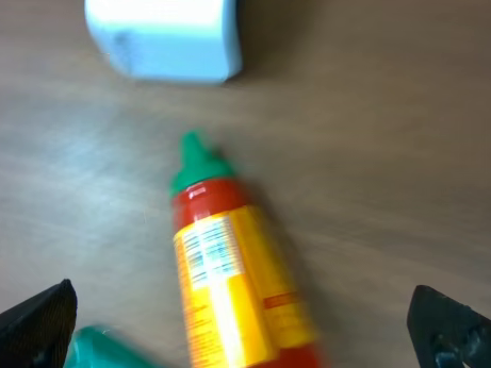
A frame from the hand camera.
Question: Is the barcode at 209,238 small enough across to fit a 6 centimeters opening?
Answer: yes

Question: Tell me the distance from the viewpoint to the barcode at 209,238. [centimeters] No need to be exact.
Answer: The depth is 18 centimeters.

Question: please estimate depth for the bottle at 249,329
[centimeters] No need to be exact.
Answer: Roughly 17 centimeters from the viewpoint.

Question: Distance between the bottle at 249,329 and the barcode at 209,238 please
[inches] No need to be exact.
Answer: Approximately 2 inches.

